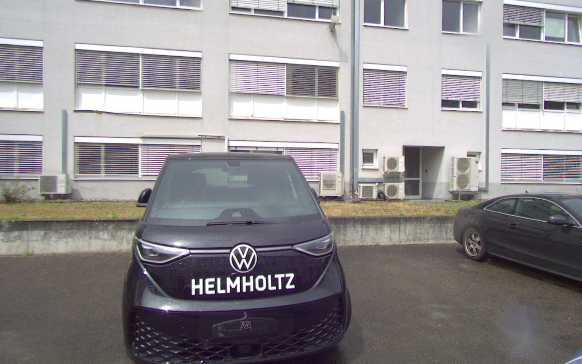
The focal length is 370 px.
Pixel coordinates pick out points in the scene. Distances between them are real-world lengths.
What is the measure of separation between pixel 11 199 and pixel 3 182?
987 millimetres

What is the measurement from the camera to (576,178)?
17.0m

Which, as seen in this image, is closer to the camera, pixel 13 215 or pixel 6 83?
pixel 13 215

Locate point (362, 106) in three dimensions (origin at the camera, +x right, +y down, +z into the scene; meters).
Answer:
(2.80, -2.83, 14.59)

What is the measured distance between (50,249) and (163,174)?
518 cm

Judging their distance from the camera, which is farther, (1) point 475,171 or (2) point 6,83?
(1) point 475,171

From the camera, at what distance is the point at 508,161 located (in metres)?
16.1

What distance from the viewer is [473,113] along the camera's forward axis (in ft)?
51.3

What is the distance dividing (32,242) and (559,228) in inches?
370

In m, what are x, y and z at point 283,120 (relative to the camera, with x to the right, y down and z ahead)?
(-0.29, -2.24, 13.91)

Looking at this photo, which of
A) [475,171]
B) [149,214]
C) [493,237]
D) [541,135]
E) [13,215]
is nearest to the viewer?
[149,214]

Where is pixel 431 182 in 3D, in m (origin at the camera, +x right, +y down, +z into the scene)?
(6.15, 0.03, 16.43)

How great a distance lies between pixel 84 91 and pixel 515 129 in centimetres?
1706

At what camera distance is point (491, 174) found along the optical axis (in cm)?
1585

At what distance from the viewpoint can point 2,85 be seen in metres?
12.0

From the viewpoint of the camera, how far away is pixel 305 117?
14262mm

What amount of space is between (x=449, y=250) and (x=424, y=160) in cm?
934

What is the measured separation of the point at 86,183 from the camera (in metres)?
12.4

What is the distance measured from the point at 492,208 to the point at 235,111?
9.27 m

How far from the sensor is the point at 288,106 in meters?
14.1

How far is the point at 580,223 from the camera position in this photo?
18.3 ft

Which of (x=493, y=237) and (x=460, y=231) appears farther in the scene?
(x=460, y=231)

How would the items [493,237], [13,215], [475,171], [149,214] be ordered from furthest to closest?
1. [475,171]
2. [13,215]
3. [493,237]
4. [149,214]
